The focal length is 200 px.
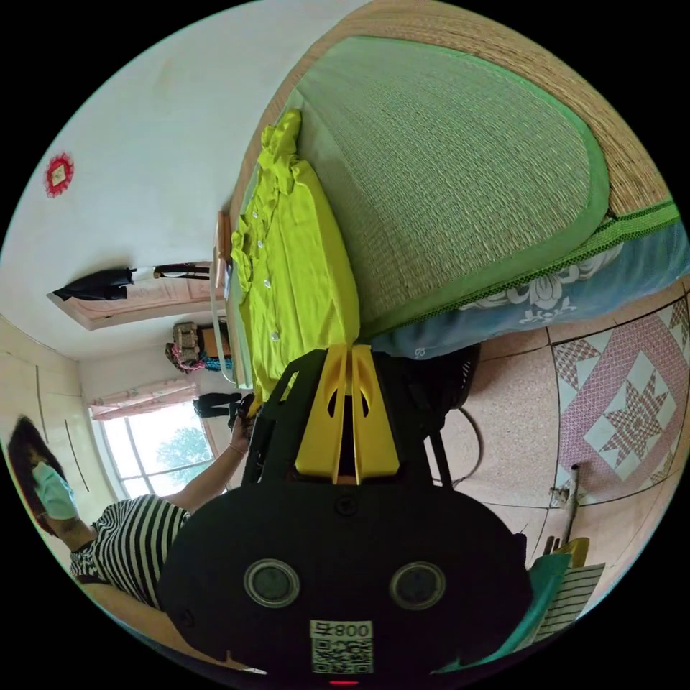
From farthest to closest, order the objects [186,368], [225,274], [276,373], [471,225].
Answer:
1. [186,368]
2. [225,274]
3. [276,373]
4. [471,225]

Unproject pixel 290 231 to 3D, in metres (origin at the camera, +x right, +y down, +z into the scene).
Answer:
(-0.090, -0.184, 0.273)

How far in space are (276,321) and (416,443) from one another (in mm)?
335

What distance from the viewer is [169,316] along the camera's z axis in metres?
1.64

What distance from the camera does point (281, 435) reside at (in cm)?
6.8

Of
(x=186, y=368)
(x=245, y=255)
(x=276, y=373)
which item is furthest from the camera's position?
(x=186, y=368)

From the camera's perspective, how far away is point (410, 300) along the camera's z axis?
0.453ft

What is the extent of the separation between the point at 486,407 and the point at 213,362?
2761mm

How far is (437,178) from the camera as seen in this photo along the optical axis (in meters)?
0.10

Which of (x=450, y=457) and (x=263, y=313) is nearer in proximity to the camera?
(x=263, y=313)

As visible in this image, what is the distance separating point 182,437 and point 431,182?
3701mm

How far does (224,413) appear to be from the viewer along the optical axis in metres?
2.55

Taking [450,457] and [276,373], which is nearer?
[276,373]

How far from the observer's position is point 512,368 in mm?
457

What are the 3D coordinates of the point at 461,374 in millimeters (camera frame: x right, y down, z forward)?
(321, 67, 522)

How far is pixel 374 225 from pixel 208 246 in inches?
55.20

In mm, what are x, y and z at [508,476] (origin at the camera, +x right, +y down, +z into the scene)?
(538, 424, 468)

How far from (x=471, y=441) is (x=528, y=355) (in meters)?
0.36

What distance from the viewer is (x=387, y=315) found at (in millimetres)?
155

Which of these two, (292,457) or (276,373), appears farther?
(276,373)

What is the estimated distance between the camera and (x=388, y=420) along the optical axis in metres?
0.07

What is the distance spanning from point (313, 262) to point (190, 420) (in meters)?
3.44

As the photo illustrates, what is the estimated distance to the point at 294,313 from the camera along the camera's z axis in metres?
0.28
